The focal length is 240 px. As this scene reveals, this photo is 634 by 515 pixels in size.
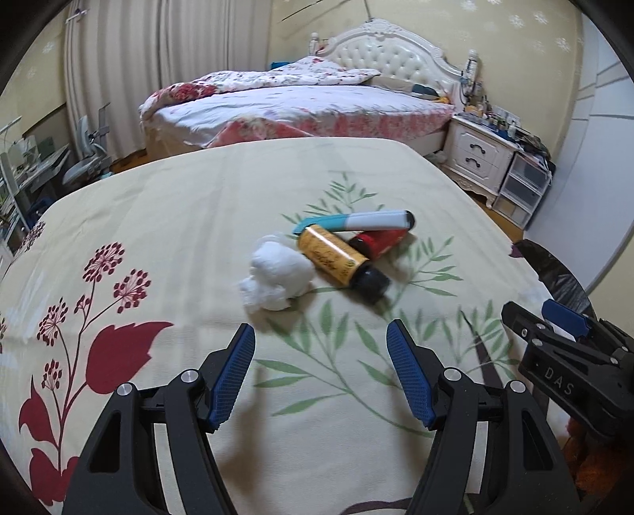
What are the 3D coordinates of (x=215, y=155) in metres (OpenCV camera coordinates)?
(-0.160, -0.169, 0.319)

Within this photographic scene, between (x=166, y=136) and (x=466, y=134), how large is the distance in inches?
72.45

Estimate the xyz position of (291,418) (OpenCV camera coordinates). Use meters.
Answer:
(-0.015, 0.078, 0.106)

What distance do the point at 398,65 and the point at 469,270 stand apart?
7.745ft

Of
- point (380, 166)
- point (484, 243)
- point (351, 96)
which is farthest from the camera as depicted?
point (351, 96)

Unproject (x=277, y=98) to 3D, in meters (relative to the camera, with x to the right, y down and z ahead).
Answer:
(-0.158, -0.610, 0.720)

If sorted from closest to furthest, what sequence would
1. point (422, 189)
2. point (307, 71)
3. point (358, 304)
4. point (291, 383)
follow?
point (291, 383) → point (358, 304) → point (422, 189) → point (307, 71)

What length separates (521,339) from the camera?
0.448ft

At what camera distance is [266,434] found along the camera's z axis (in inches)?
3.91

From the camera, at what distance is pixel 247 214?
0.218 m

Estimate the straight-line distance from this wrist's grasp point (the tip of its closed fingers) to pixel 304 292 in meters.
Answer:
0.036

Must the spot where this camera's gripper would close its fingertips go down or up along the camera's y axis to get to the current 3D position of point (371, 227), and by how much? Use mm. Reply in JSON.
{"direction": "up", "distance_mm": 62}

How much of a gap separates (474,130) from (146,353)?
1.928m

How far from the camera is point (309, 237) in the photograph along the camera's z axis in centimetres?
16.9

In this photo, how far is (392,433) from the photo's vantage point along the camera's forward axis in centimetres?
10.1

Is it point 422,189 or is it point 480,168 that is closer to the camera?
point 422,189

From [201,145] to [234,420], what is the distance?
0.694 meters

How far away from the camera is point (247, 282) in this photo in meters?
0.140

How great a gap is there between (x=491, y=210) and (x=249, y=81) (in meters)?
1.853

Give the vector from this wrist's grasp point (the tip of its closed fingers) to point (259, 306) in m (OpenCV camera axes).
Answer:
(-0.035, -0.011, 0.006)

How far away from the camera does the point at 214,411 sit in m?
0.062

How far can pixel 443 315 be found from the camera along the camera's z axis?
15.3 centimetres

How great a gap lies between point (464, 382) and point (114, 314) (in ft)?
0.710

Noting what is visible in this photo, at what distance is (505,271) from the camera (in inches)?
7.26

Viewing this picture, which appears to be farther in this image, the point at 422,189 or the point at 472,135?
the point at 472,135

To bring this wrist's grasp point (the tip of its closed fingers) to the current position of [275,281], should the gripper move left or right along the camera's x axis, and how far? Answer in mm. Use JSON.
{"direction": "left", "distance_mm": 24}
